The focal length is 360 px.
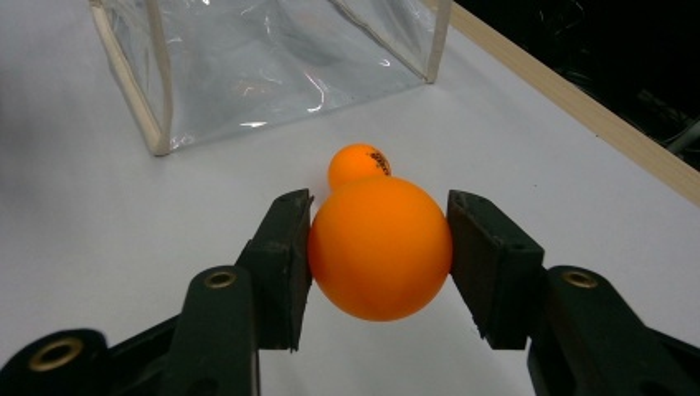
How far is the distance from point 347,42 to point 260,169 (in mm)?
190

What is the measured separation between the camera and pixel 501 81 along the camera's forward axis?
0.357 meters

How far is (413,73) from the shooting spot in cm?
34.1

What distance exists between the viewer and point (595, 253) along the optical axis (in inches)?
9.46

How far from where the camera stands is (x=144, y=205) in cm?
21.0

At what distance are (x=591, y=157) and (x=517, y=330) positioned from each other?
0.291 metres

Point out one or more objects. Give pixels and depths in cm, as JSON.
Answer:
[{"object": "orange ball", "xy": [380, 246], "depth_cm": 7.9}]

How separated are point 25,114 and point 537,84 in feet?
1.527

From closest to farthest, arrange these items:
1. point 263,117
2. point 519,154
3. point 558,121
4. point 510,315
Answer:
point 510,315 < point 263,117 < point 519,154 < point 558,121

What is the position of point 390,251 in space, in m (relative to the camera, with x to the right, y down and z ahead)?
(0.009, 0.012, 0.079)

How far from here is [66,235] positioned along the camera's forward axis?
0.192m

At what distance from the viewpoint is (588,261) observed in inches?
9.25

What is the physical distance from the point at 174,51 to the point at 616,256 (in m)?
0.376

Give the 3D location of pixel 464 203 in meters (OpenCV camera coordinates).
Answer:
(0.030, 0.001, 0.091)

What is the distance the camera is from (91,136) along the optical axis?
9.29 inches

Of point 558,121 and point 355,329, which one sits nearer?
point 355,329

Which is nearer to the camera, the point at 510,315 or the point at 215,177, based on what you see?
the point at 510,315

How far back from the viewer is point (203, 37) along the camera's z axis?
32.4 cm
